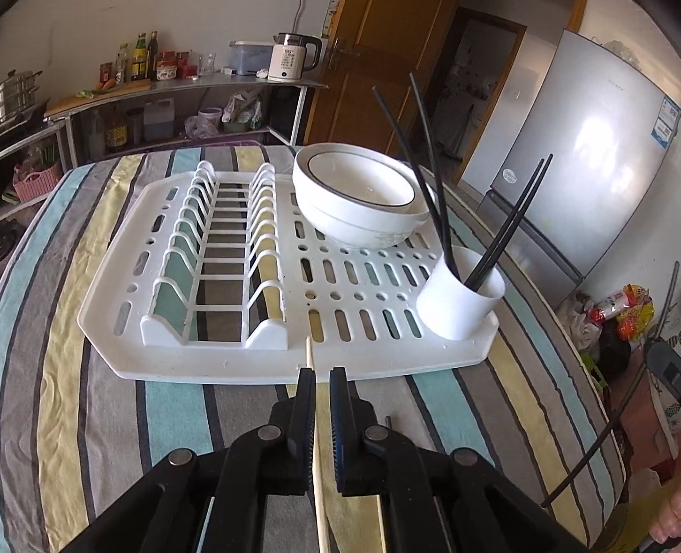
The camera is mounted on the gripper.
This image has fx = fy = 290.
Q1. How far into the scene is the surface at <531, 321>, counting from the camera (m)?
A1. 0.338

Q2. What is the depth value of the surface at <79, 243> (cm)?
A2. 22.4

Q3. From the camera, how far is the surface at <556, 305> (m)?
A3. 0.828

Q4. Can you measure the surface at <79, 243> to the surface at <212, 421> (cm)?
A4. 25.7

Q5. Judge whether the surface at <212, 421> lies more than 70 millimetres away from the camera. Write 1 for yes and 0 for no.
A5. 1

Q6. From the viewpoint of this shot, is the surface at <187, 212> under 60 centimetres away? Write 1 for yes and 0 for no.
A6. 1

